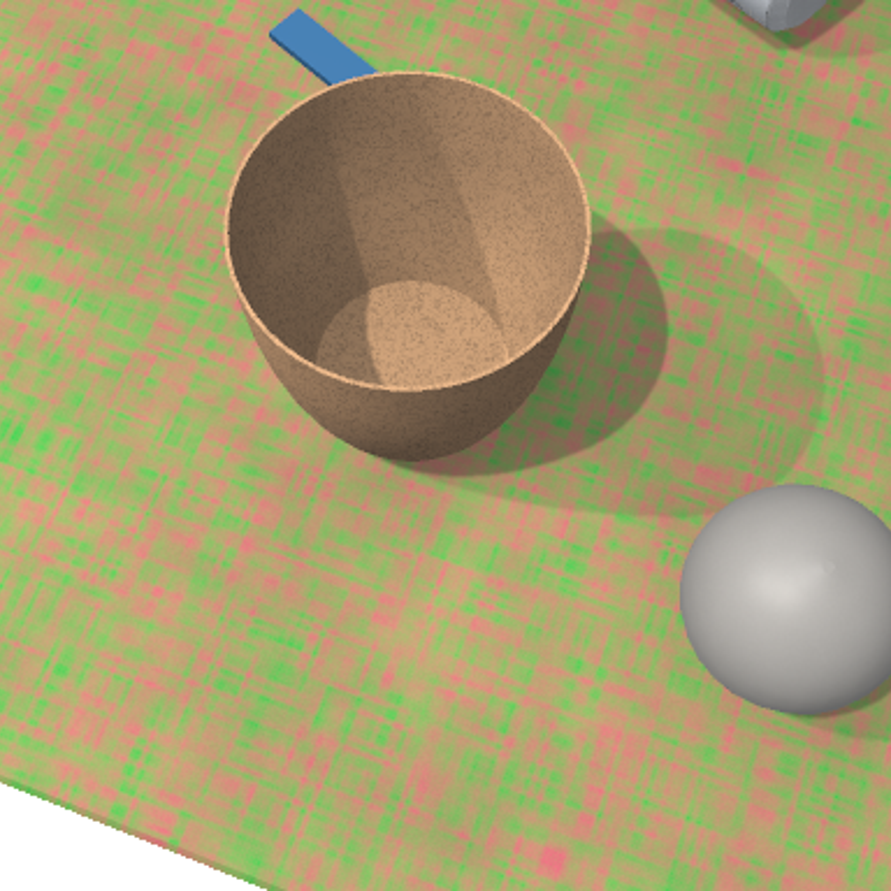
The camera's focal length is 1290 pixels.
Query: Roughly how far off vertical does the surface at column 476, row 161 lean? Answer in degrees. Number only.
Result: 6
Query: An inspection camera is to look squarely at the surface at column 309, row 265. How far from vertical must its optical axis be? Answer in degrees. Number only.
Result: 76
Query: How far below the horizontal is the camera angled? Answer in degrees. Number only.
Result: 69
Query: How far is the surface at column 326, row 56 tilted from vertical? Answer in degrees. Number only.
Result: 89
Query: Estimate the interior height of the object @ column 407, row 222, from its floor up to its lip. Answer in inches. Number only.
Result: 3.4
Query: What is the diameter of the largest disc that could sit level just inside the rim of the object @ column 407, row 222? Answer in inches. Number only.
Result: 3.5
